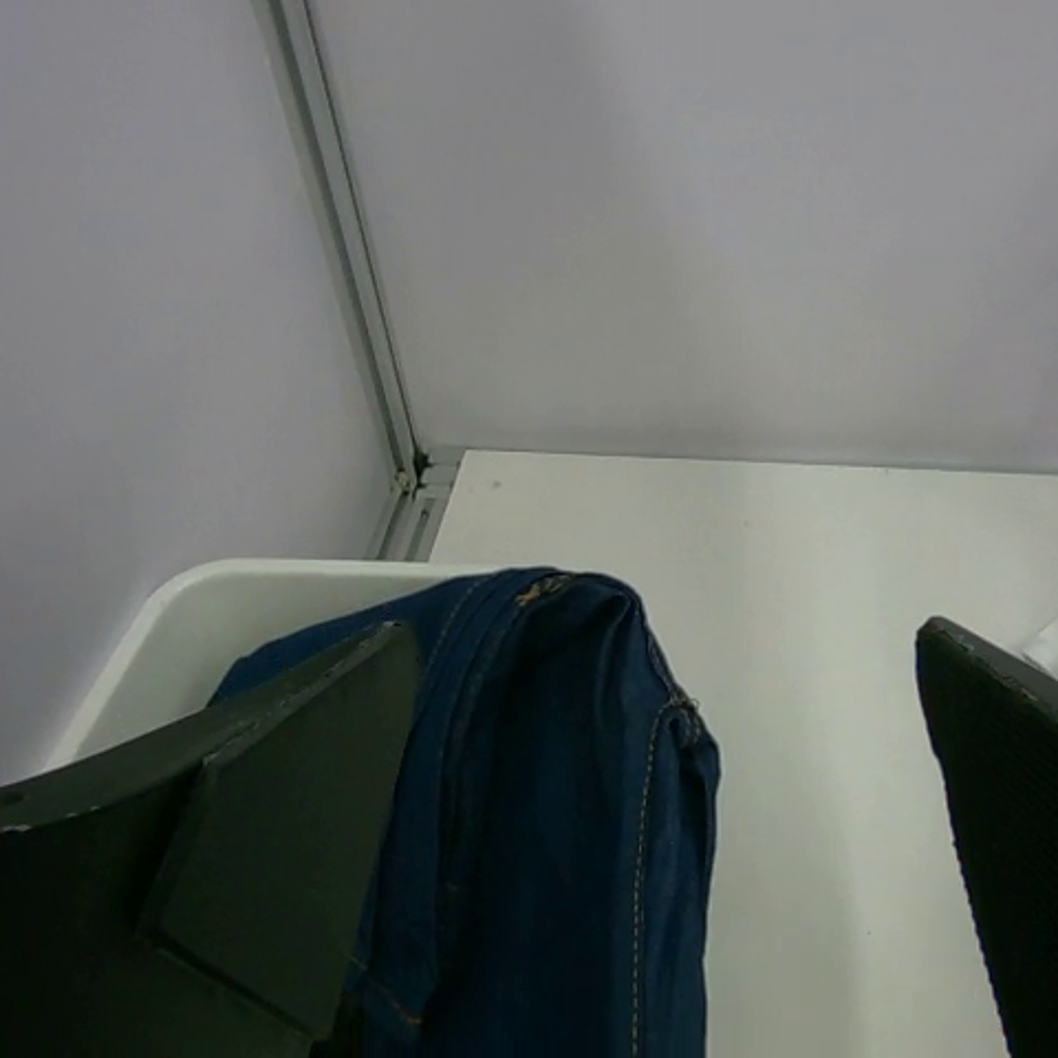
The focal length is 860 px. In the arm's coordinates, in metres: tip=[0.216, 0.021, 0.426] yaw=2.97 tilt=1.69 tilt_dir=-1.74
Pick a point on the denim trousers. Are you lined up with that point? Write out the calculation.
Denim trousers: pixel (532, 926)
Where the gripper would land if lowered vertically: (662, 1019)
Gap right in the image ≈ -0.055 m
Gap up in the image ≈ 0.055 m
Image right, in the arm's axes = (cos(yaw), sin(yaw)) = (cos(2.97), sin(2.97)) = (-0.985, 0.171)
Image up, in the arm's axes = (-sin(yaw), cos(yaw)) = (-0.171, -0.985)
Move = gap right * image right + gap up * image up = -0.055 * (-0.985, 0.171) + 0.055 * (-0.171, -0.985) = (0.045, -0.064) m
Goal = tip + move = (0.216, 0.021) + (0.045, -0.064) = (0.261, -0.043) m
Distance to move = sqrt(0.045^2 + (-0.064)^2) = 0.078 m
Lined up (within 0.02 m)? 0.078 >= 0.02, so no
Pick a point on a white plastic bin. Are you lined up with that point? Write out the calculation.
White plastic bin: pixel (217, 611)
Where the gripper would land if lowered vertically: (662, 1019)
Gap right in the image ≈ -0.263 m
Gap up in the image ≈ 0.236 m
Image right, in the arm's axes = (cos(yaw), sin(yaw)) = (cos(2.97), sin(2.97)) = (-0.985, 0.171)
Image up, in the arm's axes = (-sin(yaw), cos(yaw)) = (-0.171, -0.985)
Move = gap right * image right + gap up * image up = -0.263 * (-0.985, 0.171) + 0.236 * (-0.171, -0.985) = (0.219, -0.277) m
Goal = tip + move = (0.216, 0.021) + (0.219, -0.277) = (0.435, -0.256) m
Distance to move = sqrt(0.219^2 + (-0.277)^2) = 0.353 m
Lined up (within 0.02 m)? 0.353 >= 0.02, so no
